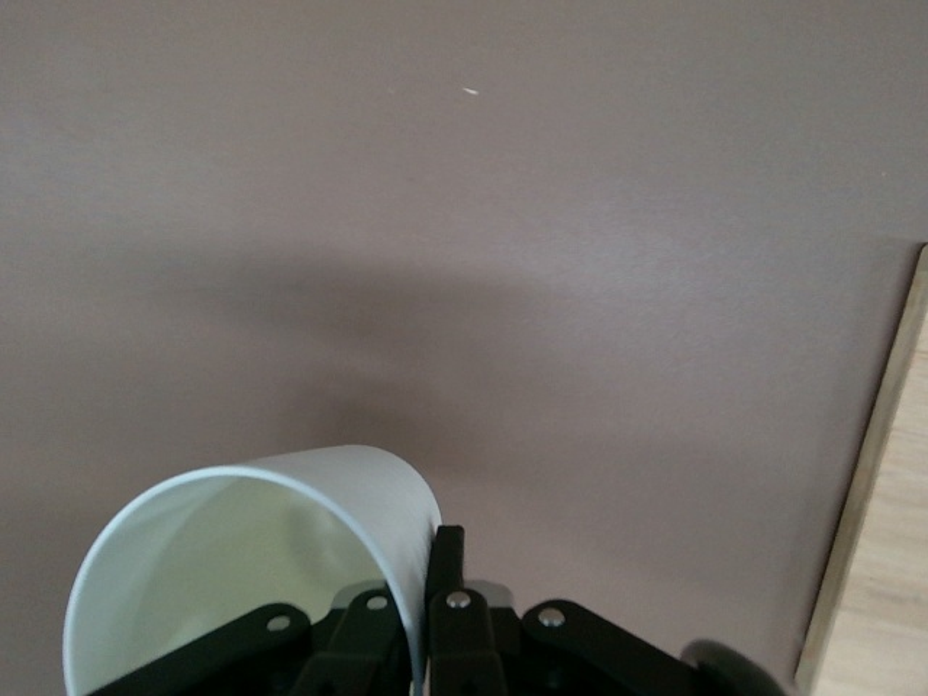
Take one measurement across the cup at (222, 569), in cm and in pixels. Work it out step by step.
Actual size ≈ 8.5 cm
Endpoints: (79, 571), (426, 568)
Apparent size = √((426 − 79)² + (571 − 568)²) = 347 px
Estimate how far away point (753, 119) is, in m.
0.266
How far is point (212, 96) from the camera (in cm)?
28.3
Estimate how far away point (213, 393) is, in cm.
30.2
